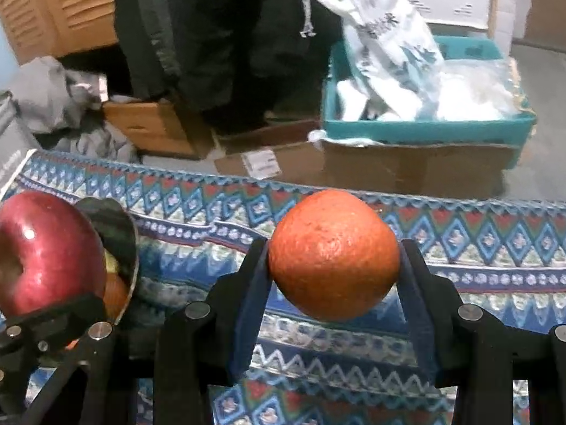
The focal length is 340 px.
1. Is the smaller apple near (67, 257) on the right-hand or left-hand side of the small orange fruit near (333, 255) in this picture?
Left.
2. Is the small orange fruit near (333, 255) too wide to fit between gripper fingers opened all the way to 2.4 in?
No.
